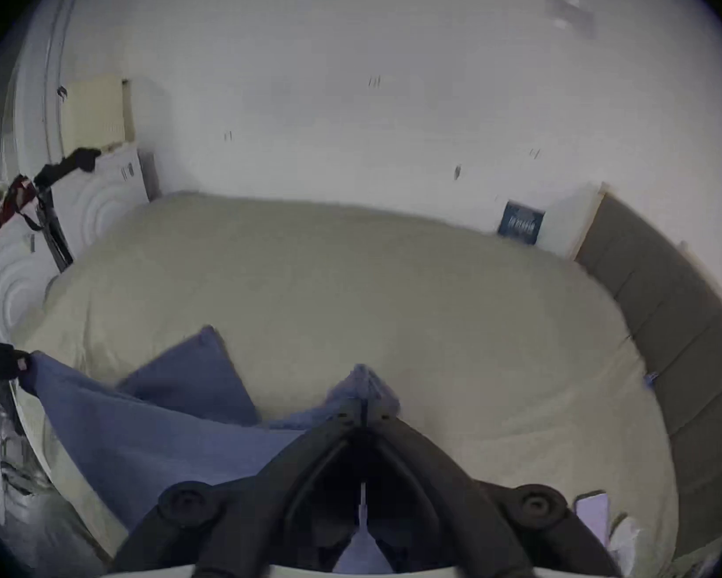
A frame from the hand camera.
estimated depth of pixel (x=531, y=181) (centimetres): 74.9
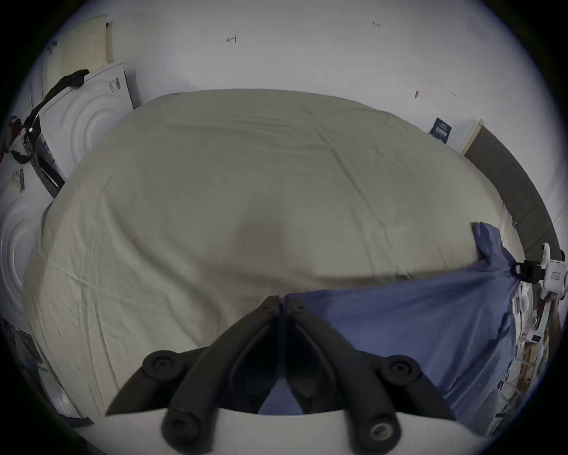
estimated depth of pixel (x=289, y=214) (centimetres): 18.6
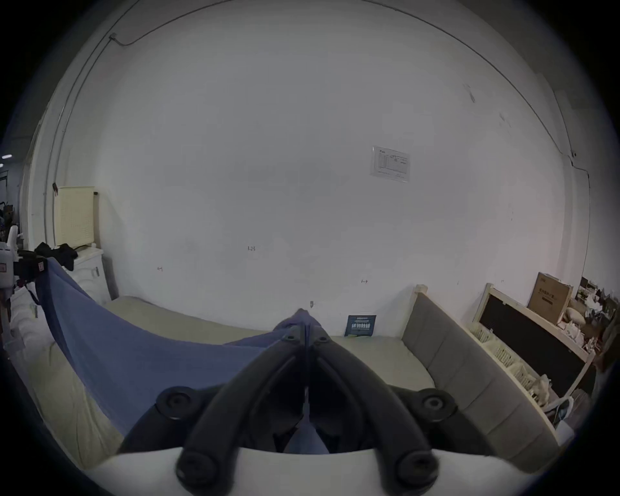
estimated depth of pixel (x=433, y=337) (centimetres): 66.9
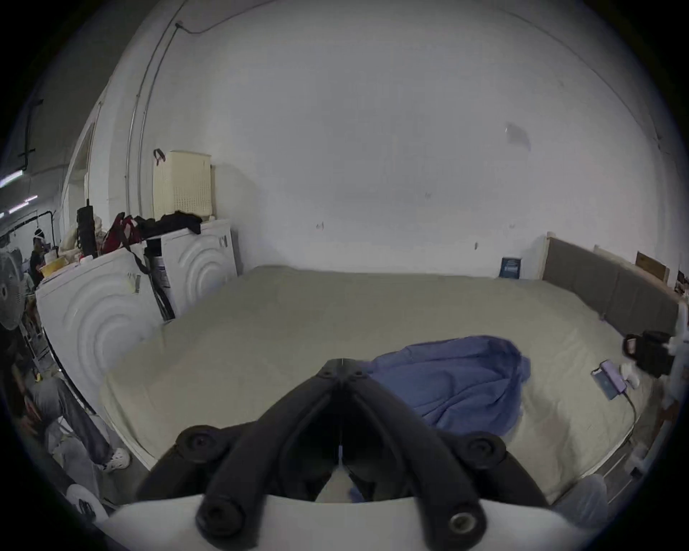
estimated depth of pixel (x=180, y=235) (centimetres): 76.6
